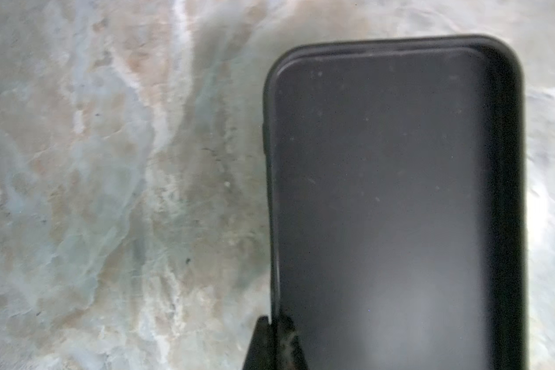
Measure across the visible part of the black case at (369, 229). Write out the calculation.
Physical span ≈ 7.9 cm
Edges: (271, 231), (523, 226)
Apparent span = √((523 − 271)² + (231 − 226)²) = 252 px
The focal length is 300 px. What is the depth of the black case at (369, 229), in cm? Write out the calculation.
Distance from the camera = focal length × physical span ÷ apparent span = 300 × 7.9 ÷ 252 = 9.4 cm
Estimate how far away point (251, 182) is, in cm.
14.1
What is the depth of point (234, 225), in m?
0.14
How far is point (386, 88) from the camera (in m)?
0.09
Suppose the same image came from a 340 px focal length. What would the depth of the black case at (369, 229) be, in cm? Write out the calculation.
Distance from the camera = focal length × physical span ÷ apparent span = 340 × 7.9 ÷ 252 = 10.7 cm
